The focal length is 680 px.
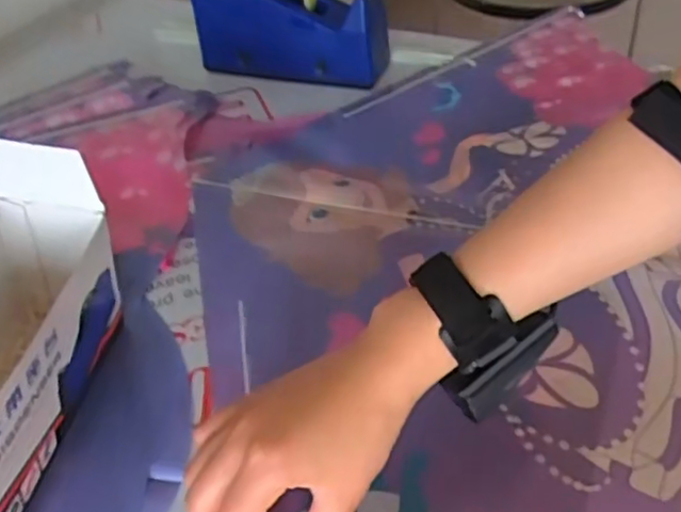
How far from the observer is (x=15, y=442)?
35.9 centimetres

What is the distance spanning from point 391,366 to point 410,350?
1.3 centimetres

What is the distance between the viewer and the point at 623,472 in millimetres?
389

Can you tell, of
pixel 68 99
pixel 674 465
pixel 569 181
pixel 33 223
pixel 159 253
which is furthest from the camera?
pixel 68 99

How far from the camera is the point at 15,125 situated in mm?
689

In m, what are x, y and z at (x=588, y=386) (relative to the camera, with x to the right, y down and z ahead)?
(0.156, 0.082, 0.423)

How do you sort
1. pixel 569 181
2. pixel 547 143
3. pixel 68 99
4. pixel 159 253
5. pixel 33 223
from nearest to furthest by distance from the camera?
pixel 569 181
pixel 33 223
pixel 159 253
pixel 547 143
pixel 68 99

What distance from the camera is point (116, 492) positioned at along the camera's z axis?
0.403 meters

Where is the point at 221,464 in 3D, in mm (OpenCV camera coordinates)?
(-59, 104, 344)

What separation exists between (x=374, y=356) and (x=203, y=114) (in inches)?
17.70

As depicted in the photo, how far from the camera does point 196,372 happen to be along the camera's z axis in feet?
1.537

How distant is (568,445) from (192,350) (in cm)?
25.6

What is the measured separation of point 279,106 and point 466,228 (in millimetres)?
318

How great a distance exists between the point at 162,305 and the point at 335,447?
233 mm

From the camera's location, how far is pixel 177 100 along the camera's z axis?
71.5cm

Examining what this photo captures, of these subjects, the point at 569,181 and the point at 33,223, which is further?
the point at 33,223

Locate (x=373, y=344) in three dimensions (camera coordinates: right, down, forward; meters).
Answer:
(0.017, 0.045, 0.352)

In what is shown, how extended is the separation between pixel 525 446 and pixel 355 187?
0.911 feet

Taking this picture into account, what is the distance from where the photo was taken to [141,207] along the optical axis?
1.973 ft

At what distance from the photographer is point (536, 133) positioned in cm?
63.9

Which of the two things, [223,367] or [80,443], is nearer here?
[80,443]

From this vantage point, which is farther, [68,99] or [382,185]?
[68,99]

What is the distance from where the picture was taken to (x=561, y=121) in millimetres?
648
